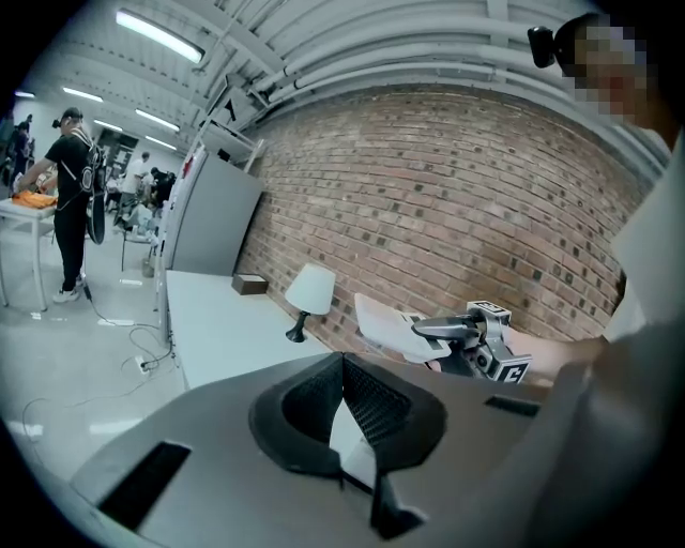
Seen from the camera, of the spot at (260, 313) and the spot at (478, 325) the further one is the spot at (260, 313).
Checking the spot at (468, 345) against the spot at (257, 189), the one with less depth is the spot at (468, 345).
Weighing the spot at (463, 164) against the spot at (257, 202) for camera distance, the nearer is the spot at (463, 164).
Relative to the camera, the spot at (284, 147) sits at a depth of 1.217 metres.
Going straight from the spot at (257, 202) to the spot at (257, 189) covers 0.193 metres.
